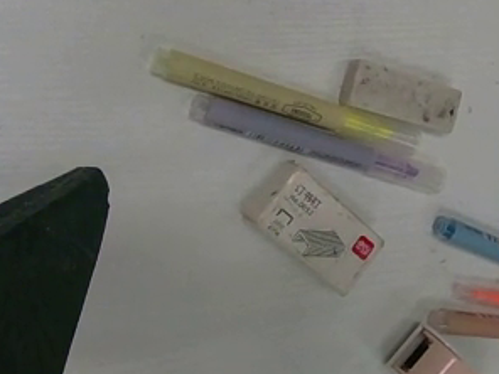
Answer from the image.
For someone standing opposite the camera and facing it, is the labelled eraser located at (x=420, y=100) to their left or right of the yellow pen located at (x=203, y=74)? left
Would the labelled eraser located at (x=420, y=100) be cut away before the middle if you cropped the photo bit by bit from its right side? yes
